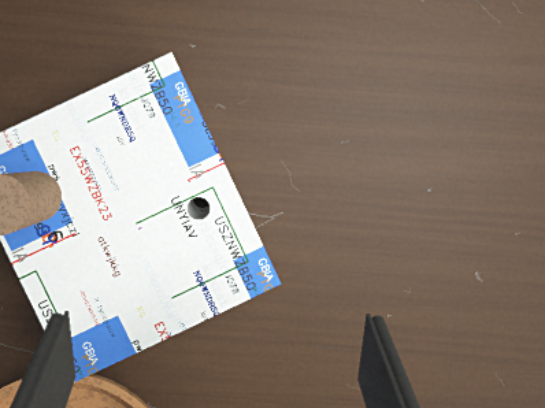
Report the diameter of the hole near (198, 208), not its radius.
Around 1.0 cm
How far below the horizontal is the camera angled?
Around 83°
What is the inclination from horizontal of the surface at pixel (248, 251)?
Around 0°
